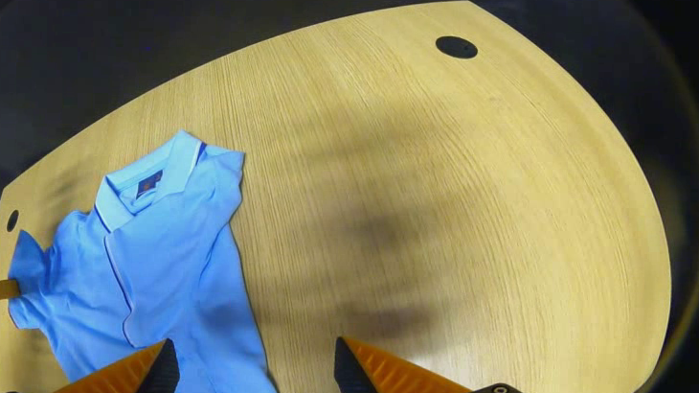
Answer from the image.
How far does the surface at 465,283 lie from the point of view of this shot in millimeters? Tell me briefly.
Looks like 224 millimetres.
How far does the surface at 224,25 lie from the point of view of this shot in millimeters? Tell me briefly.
Looks like 346 millimetres.
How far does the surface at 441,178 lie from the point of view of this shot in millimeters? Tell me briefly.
Looks like 268 millimetres.
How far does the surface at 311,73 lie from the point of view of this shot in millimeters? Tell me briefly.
Looks like 357 millimetres.
